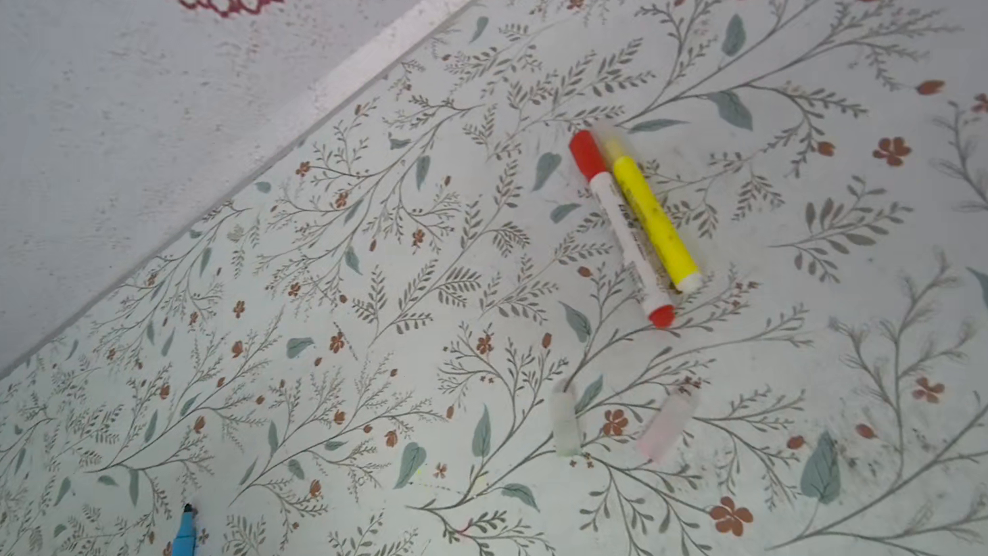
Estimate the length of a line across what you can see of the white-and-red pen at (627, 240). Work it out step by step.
Physical size ≈ 14.5 cm
Edge pixels: (578, 132), (667, 327)
Apparent size = √((667 - 578)² + (327 - 132)²) = 214 px
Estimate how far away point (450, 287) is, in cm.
35.0
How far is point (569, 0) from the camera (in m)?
0.375
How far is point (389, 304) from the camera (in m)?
0.370
